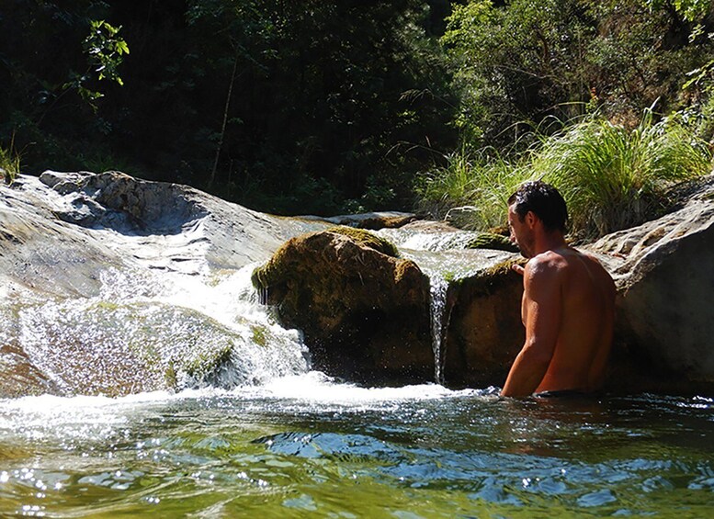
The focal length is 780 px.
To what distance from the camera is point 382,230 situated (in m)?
9.57

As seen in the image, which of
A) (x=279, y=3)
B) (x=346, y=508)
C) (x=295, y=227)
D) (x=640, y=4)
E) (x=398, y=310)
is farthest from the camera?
(x=279, y=3)

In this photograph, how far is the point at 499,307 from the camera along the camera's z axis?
561 cm

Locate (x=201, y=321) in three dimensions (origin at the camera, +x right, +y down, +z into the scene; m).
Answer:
(-1.10, 0.44, 5.55)

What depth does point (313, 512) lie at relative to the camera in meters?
2.08

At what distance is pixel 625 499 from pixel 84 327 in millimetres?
4018

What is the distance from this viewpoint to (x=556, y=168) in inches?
278

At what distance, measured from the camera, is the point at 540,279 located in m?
4.18

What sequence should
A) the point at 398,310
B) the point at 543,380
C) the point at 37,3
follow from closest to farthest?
the point at 543,380, the point at 398,310, the point at 37,3

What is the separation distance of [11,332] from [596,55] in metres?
9.75

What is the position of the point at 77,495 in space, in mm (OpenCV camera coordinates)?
(-781, 660, 2191)

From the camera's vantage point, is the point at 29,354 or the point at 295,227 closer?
the point at 29,354

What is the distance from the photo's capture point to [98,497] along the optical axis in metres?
2.18

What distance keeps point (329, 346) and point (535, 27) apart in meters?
9.55

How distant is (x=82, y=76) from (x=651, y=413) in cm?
1131

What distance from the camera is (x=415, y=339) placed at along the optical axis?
5.94 meters

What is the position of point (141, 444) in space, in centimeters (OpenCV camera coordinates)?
(-82, 70, 297)

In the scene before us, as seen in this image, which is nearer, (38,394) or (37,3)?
(38,394)

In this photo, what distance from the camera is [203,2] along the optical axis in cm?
1423

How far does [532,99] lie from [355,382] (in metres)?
9.55

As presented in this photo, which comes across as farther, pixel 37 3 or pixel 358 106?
pixel 358 106

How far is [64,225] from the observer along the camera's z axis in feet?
24.3

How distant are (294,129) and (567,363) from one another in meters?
12.5
